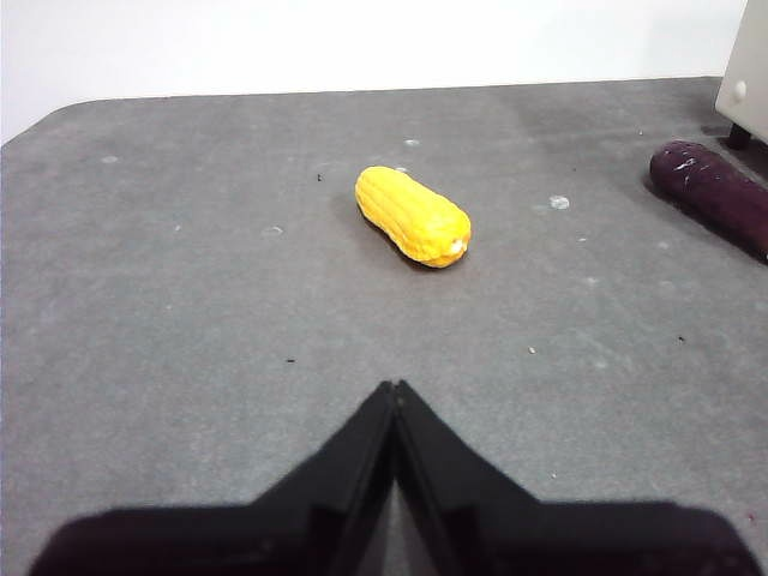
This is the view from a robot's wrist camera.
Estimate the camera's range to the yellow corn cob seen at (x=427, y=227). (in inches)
approx. 13.8 inches
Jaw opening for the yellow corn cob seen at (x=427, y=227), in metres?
approx. 0.046 metres
